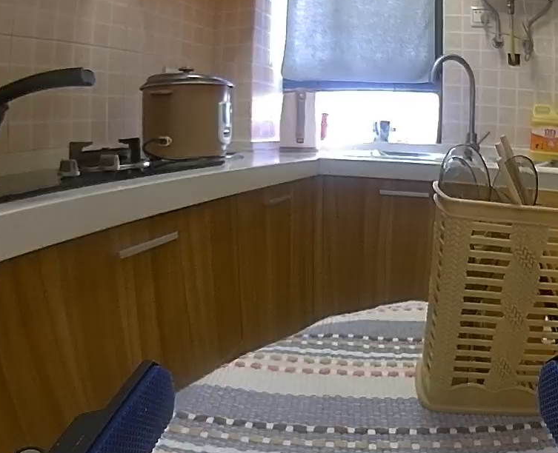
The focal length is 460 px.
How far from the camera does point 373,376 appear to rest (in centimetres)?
32.8

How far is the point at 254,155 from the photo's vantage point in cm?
144.4

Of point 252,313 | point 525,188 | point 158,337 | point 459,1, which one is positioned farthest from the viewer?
point 459,1

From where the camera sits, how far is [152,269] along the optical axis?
0.724 metres

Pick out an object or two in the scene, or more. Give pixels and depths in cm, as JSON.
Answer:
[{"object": "utensils", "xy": [506, 180], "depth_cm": 25.0}, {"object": "kitchen counter", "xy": [10, 221], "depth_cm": 45.9}]

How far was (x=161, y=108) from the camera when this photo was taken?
1.206 meters

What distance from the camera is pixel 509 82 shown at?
155.8 cm

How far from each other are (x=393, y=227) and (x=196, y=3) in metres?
1.160

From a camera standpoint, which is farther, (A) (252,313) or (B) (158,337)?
(A) (252,313)

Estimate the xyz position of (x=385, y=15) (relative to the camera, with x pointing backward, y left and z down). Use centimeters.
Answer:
(-170.5, -41.1, -87.7)

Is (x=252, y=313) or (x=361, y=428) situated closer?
(x=361, y=428)

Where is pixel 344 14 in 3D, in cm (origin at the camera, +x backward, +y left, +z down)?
(-177.2, -24.7, -89.8)

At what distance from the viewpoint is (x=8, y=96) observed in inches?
22.26

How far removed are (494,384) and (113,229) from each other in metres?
0.544

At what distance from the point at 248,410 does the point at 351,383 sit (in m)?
0.082

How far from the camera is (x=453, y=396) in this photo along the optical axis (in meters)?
0.277

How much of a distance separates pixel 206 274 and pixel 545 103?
1.445 m

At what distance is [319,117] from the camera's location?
69.04 inches
